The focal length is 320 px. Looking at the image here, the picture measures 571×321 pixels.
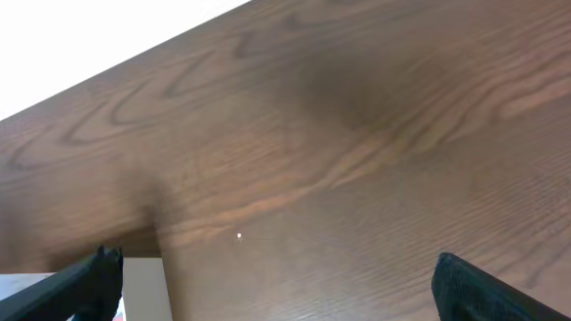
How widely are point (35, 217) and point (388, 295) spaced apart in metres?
0.539

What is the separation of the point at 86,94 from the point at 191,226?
326mm

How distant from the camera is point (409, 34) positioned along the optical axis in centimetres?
45.5

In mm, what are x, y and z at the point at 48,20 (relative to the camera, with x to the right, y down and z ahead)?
(-350, -206, 452)

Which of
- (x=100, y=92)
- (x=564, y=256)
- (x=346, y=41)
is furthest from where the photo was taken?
(x=100, y=92)

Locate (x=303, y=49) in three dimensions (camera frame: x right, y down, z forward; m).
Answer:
(0.027, -0.170, 0.484)

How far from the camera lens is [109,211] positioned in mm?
469

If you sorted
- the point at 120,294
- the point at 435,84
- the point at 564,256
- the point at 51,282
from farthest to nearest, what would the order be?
1. the point at 435,84
2. the point at 564,256
3. the point at 120,294
4. the point at 51,282

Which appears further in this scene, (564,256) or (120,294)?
(564,256)

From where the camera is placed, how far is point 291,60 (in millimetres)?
482

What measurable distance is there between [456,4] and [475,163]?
0.237m

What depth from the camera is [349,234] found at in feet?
1.284

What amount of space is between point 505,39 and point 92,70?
2.125ft

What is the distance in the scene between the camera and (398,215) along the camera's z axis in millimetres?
387

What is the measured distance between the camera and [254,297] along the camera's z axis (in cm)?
39.2

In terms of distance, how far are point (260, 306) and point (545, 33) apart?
50.4 centimetres

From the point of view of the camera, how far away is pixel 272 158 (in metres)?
0.441

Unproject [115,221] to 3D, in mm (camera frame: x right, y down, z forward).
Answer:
(-253, 91, 461)

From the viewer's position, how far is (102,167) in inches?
19.47

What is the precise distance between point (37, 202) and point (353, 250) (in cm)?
50.2

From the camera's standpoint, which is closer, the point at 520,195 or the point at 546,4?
the point at 520,195

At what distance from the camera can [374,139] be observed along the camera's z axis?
0.421 meters

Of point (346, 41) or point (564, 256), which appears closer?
point (564, 256)
